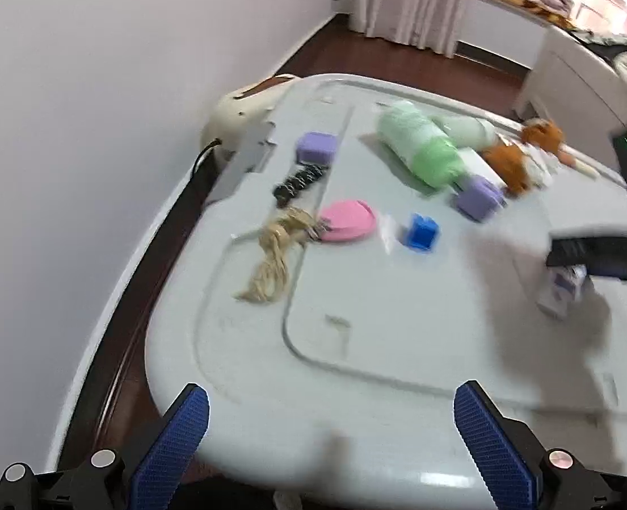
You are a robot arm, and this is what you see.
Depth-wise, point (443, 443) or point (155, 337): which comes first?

Point (443, 443).

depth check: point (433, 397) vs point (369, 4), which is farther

Point (369, 4).

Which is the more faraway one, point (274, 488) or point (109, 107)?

Point (109, 107).

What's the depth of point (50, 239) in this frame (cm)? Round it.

About 33 cm.

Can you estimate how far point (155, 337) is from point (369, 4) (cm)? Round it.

About 183 cm.

